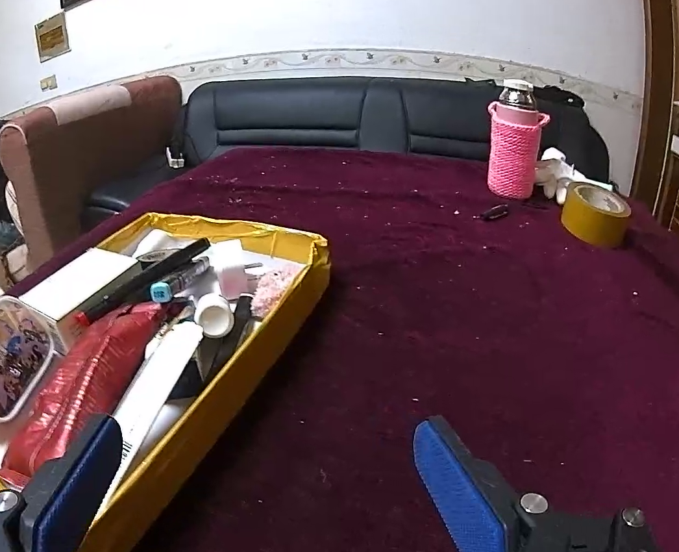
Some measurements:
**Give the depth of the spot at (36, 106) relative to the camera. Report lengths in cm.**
197.2

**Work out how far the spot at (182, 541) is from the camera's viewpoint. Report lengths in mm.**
164

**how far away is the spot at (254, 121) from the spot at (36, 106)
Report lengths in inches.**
70.2

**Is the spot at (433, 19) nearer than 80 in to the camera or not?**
yes

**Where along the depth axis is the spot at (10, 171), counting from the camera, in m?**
1.049

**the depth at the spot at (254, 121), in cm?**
159.7

